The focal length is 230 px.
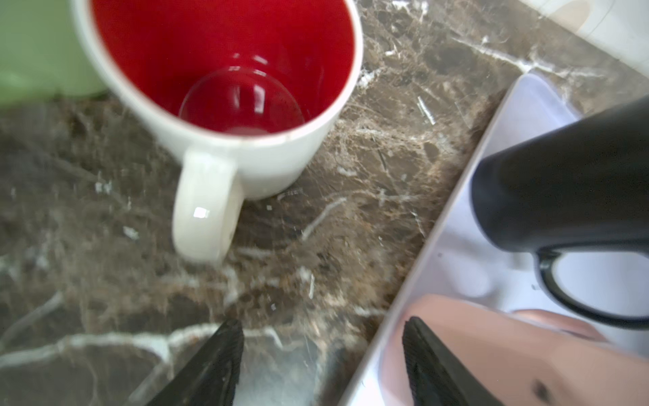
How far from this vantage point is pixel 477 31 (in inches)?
9.40

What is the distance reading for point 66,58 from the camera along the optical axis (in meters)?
0.099

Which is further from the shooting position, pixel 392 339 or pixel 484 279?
pixel 484 279

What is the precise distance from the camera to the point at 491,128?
0.200 m

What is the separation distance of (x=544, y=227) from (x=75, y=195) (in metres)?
0.284

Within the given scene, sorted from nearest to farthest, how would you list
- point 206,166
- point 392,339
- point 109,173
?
1. point 206,166
2. point 109,173
3. point 392,339

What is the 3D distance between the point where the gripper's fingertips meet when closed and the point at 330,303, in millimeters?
50

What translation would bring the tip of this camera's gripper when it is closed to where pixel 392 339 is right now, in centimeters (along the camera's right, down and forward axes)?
(4.5, 2.9, 4.9)

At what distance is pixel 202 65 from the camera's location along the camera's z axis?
4.90 inches

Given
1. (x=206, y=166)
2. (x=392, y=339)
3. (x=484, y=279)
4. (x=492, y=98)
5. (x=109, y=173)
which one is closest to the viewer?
(x=206, y=166)

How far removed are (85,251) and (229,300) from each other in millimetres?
74

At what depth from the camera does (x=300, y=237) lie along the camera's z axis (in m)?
0.145

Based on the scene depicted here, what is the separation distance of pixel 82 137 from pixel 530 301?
33.1 centimetres

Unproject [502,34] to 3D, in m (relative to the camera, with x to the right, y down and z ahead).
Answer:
(0.202, -0.176, 0.252)

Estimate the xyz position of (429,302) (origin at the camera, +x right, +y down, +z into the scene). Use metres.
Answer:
(0.068, 0.059, 0.144)

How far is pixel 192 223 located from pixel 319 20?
0.092 meters

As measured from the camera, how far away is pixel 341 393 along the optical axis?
0.136m

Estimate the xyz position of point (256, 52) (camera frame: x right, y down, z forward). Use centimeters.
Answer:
(-3.7, -7.9, 12.8)

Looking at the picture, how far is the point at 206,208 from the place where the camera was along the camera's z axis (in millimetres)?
74

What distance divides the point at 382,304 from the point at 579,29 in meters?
0.489

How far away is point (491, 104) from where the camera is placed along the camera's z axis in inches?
8.84

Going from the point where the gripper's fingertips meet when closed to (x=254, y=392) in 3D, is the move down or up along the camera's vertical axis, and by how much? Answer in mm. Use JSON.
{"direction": "down", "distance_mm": 45}

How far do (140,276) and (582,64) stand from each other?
505 millimetres

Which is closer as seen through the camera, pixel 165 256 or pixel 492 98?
pixel 165 256

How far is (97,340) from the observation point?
0.356 ft

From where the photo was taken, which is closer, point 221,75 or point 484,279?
point 221,75

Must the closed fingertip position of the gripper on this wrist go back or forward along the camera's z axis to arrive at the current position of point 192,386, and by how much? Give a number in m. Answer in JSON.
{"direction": "back", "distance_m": 0.033}
